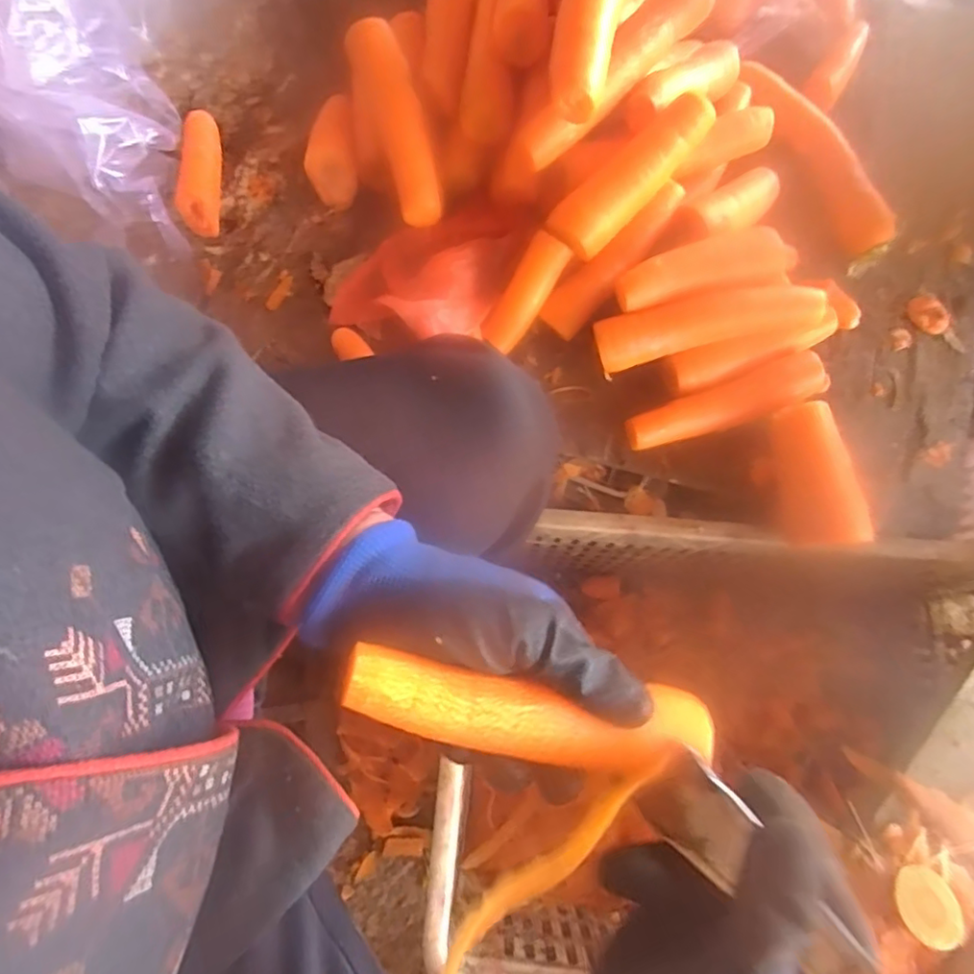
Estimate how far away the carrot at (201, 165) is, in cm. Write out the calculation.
Opposite edges: (204, 110), (196, 235)
True size ≈ 11.6 cm
Size in the image = √((204 - 196)² + (235 - 110)²) = 125 px
Focal length ≈ 590 px
Distance from the camera = focal length × true size / size in the image = 590 × 11.6 / 125 = 54.8 cm
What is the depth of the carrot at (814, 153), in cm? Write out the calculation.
Opposite edges: (749, 60), (863, 256)
True size ≈ 20.3 cm
Size in the image = √((863 - 749)² + (256 - 60)²) = 227 px
Distance from the camera = focal length × true size / size in the image = 590 × 20.3 / 227 = 52.8 cm
